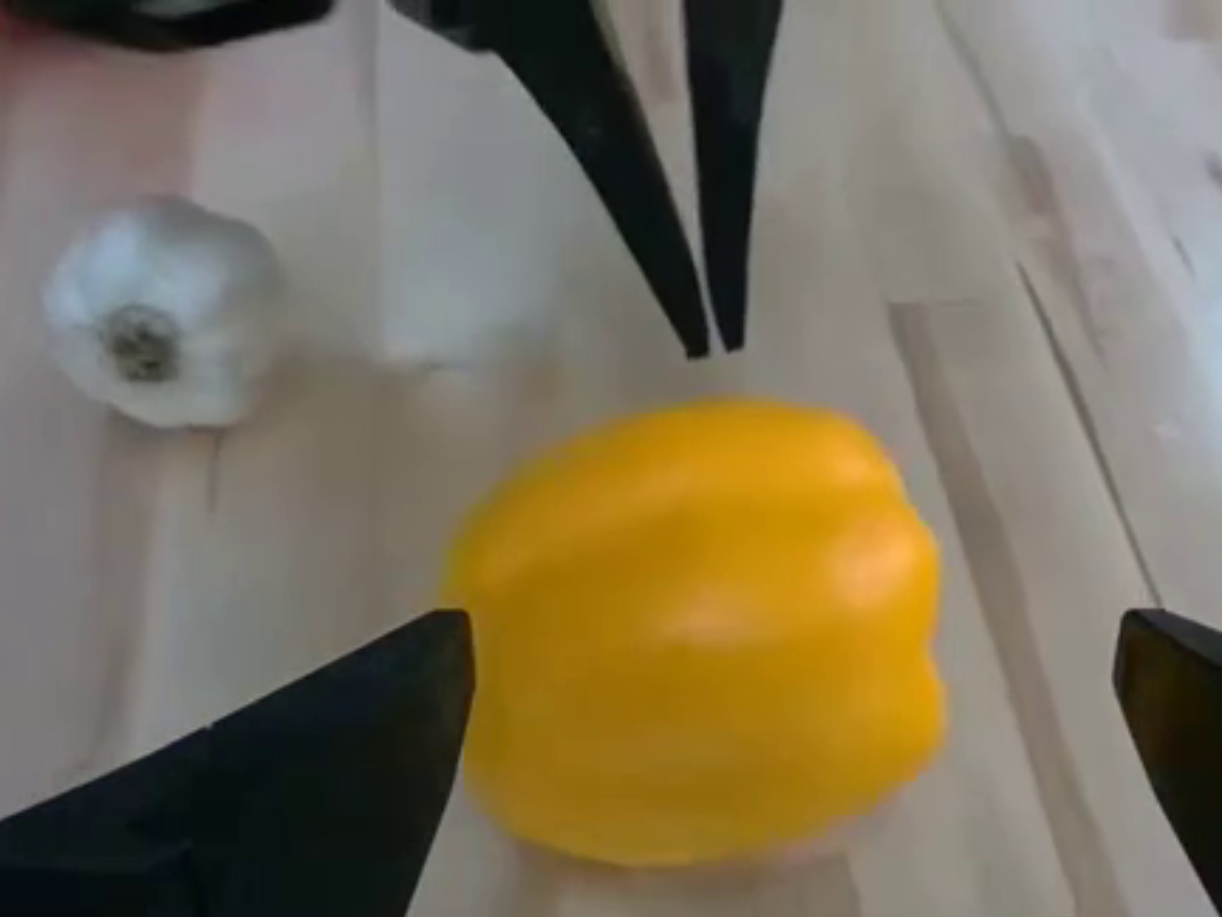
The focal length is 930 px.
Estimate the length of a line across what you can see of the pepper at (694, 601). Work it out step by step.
True span ≈ 7.4 cm
Edges: (670, 408), (726, 857)
Span in the image = √((726 − 670)² + (857 − 408)²) = 452 px
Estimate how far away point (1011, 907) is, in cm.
18.3
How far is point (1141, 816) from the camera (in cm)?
19.5
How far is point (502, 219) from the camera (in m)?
0.247
